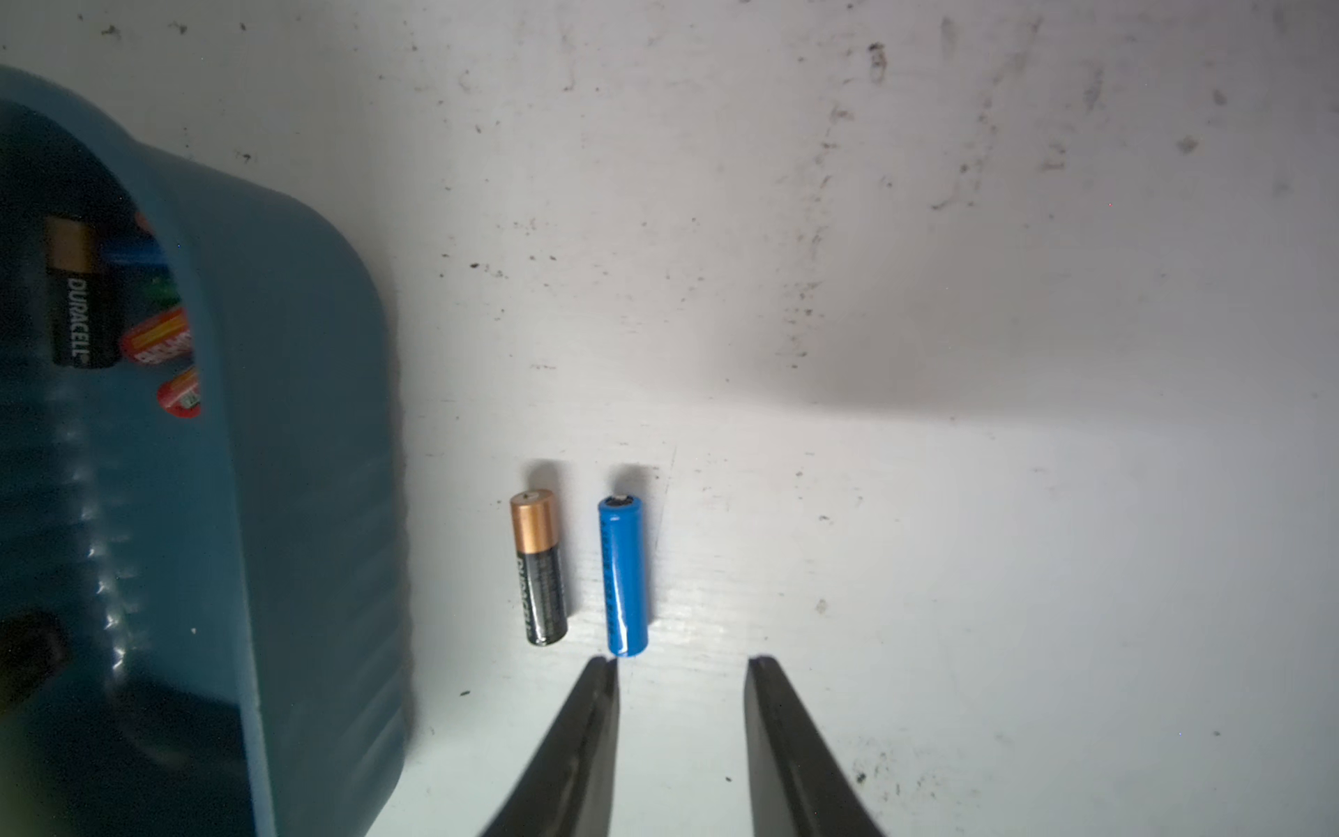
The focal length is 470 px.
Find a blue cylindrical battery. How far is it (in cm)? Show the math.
Pixel: (625, 576)
Edges: (620, 494), (627, 657)
Apparent size = √((627 − 620)² + (657 − 494)²) = 163 px
Real size ≈ 5.0 cm
Depth = focal length × real size / apparent size = 470 × 5.0 / 163 = 14.4 cm
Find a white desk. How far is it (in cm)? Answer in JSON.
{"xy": [943, 508], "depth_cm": 14.2}
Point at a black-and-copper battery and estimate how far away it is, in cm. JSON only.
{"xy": [540, 569], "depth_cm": 15.2}
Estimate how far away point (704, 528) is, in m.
0.154
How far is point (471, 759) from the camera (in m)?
0.187
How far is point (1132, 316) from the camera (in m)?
0.126
